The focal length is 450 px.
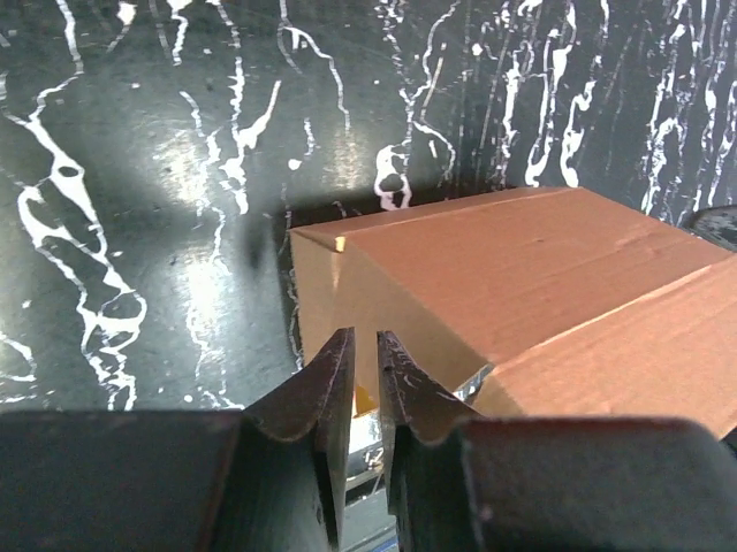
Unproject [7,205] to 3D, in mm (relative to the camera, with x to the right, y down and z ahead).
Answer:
(-138, -29, 169)

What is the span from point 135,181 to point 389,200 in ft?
0.442

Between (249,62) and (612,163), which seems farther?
(612,163)

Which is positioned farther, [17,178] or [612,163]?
[612,163]

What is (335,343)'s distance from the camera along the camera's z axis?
0.124 metres

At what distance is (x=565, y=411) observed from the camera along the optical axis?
0.432 ft

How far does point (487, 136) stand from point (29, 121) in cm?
24.3

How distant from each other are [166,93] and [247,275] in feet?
0.296

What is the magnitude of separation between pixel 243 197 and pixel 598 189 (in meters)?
0.304

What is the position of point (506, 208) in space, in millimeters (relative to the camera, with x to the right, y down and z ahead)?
(74, -39, 245)

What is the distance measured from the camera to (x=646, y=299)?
0.569 ft

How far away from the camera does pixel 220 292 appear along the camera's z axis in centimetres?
22.5

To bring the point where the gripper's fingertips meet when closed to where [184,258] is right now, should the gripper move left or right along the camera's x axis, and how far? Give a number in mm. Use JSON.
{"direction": "left", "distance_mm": 85}

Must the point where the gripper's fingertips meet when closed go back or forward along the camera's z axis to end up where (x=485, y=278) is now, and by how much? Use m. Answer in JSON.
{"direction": "forward", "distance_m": 0.028}

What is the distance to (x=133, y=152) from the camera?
18.7 centimetres

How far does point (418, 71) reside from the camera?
250 mm

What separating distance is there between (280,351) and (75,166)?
0.437 ft

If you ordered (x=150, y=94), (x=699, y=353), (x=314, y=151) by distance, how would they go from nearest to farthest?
(x=699, y=353), (x=150, y=94), (x=314, y=151)

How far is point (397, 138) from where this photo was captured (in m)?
0.256

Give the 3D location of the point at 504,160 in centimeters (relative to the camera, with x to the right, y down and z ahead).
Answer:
(9.3, -8.3, 30.8)

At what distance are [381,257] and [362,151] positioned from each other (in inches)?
3.37

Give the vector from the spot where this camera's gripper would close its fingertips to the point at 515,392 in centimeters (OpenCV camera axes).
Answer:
(4.4, 1.3, -1.9)

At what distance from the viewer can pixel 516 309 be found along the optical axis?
0.159m

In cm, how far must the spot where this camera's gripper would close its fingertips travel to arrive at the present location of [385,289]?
3.3

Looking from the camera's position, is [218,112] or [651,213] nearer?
[218,112]

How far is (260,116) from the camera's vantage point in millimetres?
211

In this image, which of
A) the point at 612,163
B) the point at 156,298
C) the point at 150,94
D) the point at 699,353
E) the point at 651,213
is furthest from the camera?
the point at 651,213
